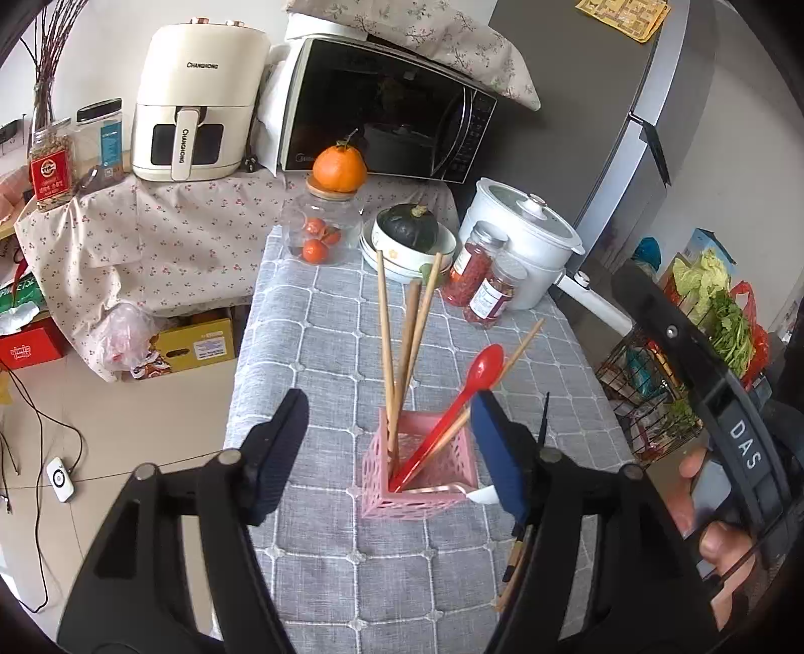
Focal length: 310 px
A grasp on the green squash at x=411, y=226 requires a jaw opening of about 10.6 cm.
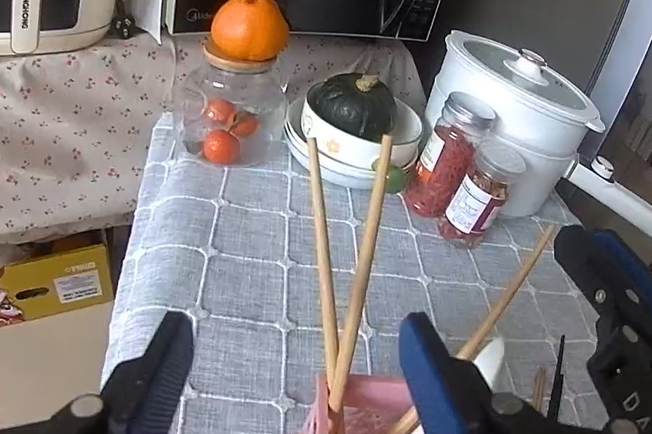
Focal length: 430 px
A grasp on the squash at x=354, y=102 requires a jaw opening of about 10.4 cm.
